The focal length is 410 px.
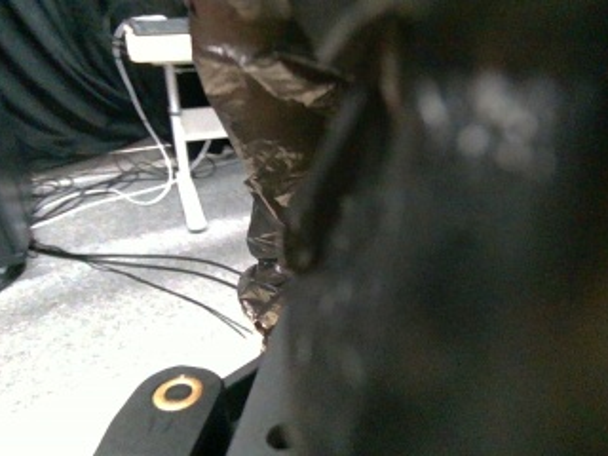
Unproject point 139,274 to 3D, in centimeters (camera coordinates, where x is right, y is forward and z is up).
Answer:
(-61.2, 158.8, -17.4)

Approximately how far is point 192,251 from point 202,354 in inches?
20.53

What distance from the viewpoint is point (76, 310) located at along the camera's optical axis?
1.435 m

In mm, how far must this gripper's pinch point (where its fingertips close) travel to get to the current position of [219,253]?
1638

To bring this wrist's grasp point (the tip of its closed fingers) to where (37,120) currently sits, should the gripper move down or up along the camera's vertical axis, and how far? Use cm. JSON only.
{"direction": "up", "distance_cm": 49.0}

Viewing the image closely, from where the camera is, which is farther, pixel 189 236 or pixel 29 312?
pixel 189 236

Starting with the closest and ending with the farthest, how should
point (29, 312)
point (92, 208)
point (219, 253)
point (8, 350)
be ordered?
1. point (8, 350)
2. point (29, 312)
3. point (219, 253)
4. point (92, 208)

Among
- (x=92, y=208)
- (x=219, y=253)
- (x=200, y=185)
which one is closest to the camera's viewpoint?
(x=219, y=253)

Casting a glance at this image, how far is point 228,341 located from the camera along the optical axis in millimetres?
1345

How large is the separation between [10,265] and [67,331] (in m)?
0.369

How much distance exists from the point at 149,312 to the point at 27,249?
56.8cm

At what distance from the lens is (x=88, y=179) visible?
2127mm

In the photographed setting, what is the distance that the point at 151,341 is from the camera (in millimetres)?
1339

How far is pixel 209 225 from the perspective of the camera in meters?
1.871

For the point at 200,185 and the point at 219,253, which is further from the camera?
the point at 200,185

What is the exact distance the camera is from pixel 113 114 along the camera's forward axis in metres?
2.053

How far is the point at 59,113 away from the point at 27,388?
4.215 ft

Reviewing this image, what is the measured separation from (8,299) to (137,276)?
408mm

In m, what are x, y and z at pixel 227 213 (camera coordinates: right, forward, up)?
(-0.354, 1.952, 0.066)

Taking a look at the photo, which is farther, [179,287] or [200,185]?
[200,185]

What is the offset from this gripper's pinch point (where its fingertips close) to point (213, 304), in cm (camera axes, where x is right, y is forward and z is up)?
(-33.1, 136.0, -26.3)

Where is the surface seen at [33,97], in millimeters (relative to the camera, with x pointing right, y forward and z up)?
(-1187, 1889, 574)

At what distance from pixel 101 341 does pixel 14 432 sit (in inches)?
12.16

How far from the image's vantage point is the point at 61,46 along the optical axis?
181.6 cm

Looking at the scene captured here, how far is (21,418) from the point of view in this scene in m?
1.121

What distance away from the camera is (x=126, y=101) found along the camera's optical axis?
2.005 meters
